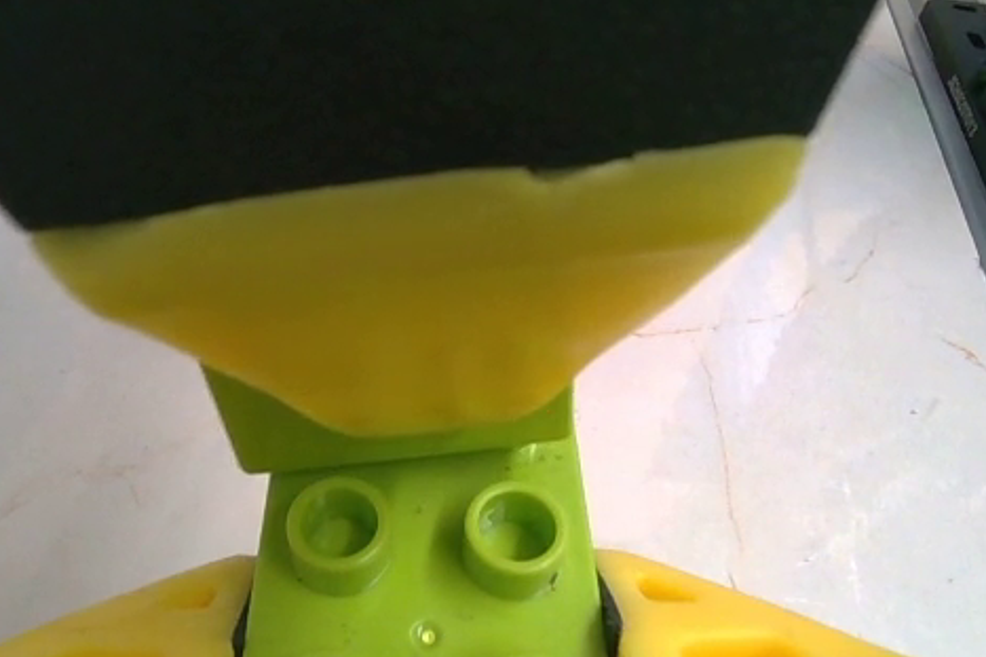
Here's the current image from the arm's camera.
**Is the gap between the fingertips and the lime green lego brick at pixel [423, 655] smaller than 0.016 meters? Format: JSON**
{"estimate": false}

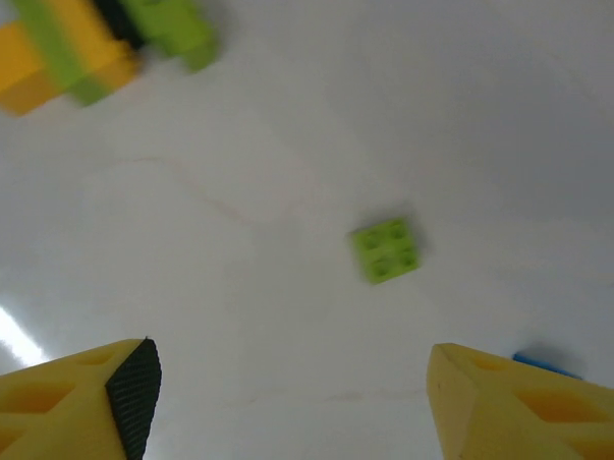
**Is the gap between the fingertips and the lime green studded brick at pixel [386, 248] smaller than 0.36 meters? Format: JSON**
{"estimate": true}

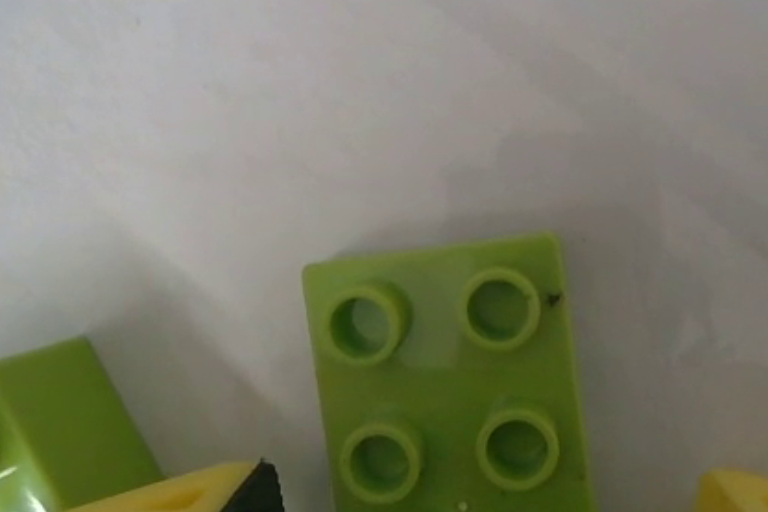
**Is the gap between the fingertips and the long lime green brick at pixel [444, 344] smaller than 0.01 meters? Format: JSON**
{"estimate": false}

